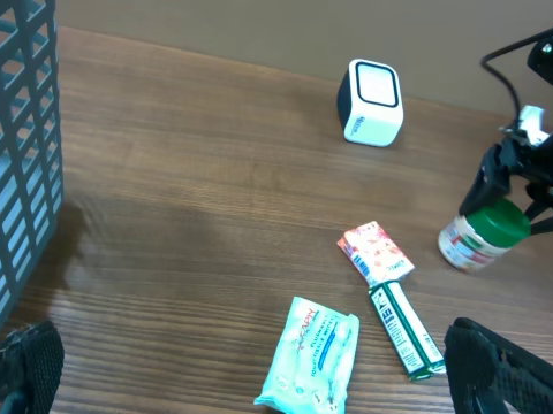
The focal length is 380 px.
To grasp the green packet, the gripper must open about 3.4 cm.
The width of the jar is 5.8 cm.
